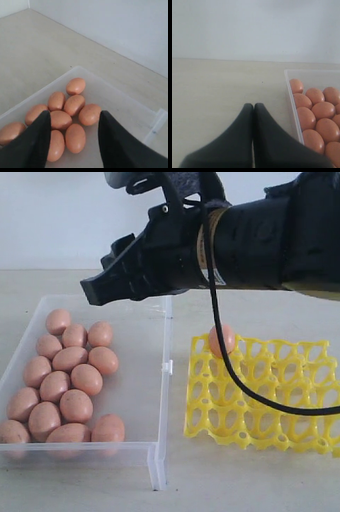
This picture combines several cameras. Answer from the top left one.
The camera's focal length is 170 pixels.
Need depth of the eggs located at (74, 103) from the camera. Give it in cm.
=> 39.3 cm
How wide is the eggs located at (74, 103), so I know how far to open the claw? Give it in cm.
=> 3.9 cm
How much does the eggs located at (74, 103) measure along its longest side? Give it in cm.
=> 5.5 cm
